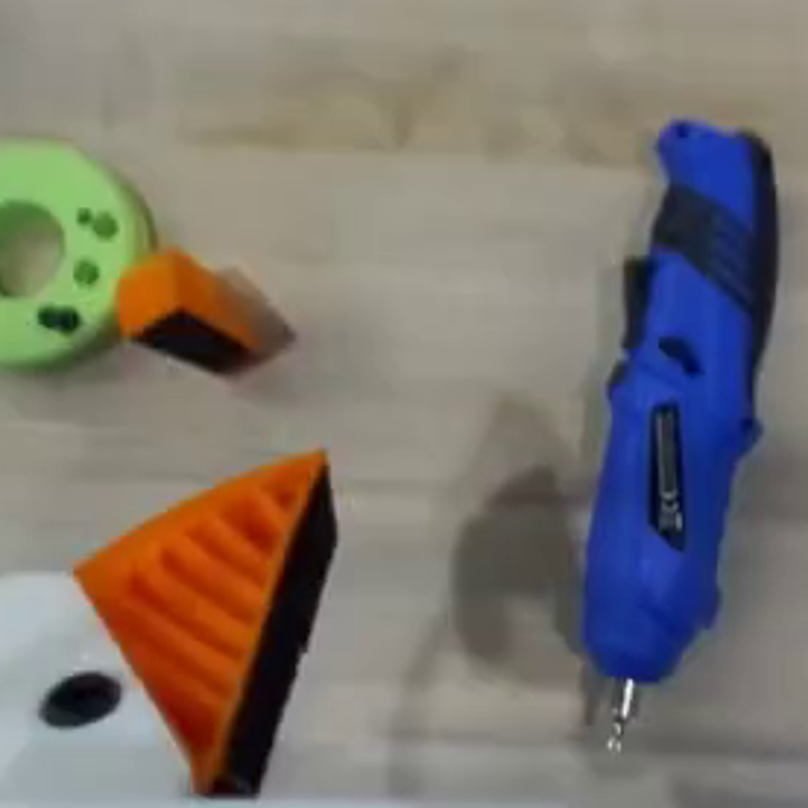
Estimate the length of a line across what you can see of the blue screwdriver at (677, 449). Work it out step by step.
Actual size ≈ 20.0 cm
Edge pixels: (647, 684), (720, 130)
Size in pixels = √((720 - 647)² + (684 - 130)²) = 559 px
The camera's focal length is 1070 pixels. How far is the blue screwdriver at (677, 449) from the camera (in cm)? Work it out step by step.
Distance = focal length · actual size / size in pixels = 1070 · 20.0 / 559 = 38.3 cm
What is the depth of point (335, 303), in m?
0.420
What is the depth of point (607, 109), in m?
0.430
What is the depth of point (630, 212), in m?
0.424
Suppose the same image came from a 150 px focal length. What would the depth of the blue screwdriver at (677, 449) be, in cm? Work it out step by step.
Distance = focal length · actual size / size in pixels = 150 · 20.0 / 559 = 5.4 cm
